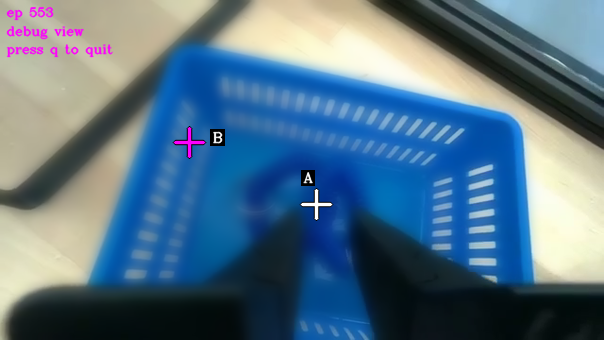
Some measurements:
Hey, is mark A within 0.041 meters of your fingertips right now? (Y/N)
N
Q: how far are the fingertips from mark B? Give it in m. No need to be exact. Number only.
0.07
